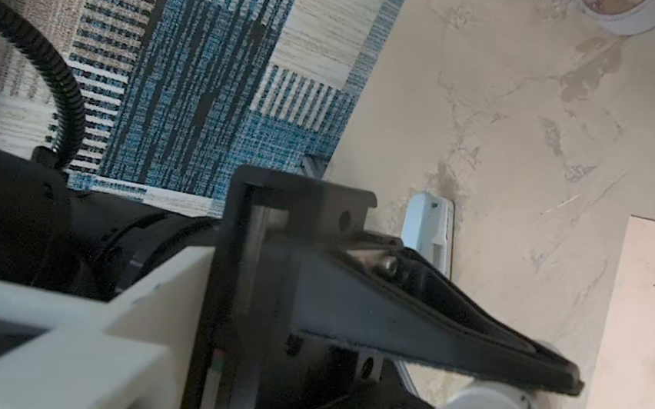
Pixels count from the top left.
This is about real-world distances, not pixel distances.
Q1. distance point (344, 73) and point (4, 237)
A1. 61.2 cm

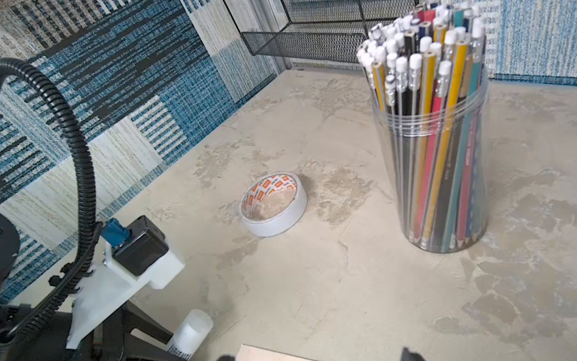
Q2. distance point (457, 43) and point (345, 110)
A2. 36.5 cm

